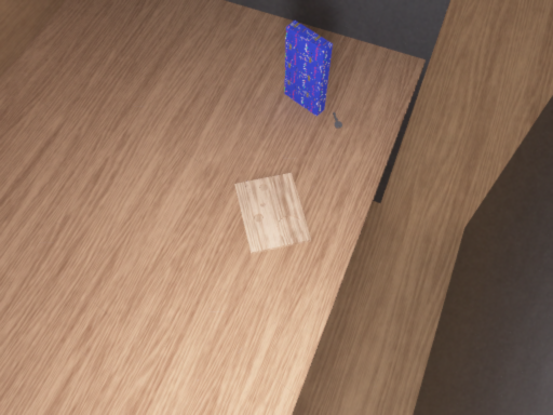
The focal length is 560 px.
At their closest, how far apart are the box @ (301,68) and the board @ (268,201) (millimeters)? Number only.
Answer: 174
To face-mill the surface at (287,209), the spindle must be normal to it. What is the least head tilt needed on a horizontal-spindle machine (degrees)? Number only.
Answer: 90
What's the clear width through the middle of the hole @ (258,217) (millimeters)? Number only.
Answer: 20
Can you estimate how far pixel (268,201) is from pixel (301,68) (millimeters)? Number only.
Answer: 305
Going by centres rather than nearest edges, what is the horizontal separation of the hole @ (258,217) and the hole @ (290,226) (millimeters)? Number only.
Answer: 70
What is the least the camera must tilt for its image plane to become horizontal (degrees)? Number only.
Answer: 29
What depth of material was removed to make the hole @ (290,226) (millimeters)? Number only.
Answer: 4
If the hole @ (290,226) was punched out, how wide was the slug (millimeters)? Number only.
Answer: 54
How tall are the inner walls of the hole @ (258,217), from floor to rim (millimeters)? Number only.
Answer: 8
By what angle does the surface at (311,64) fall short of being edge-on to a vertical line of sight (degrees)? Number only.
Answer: 0
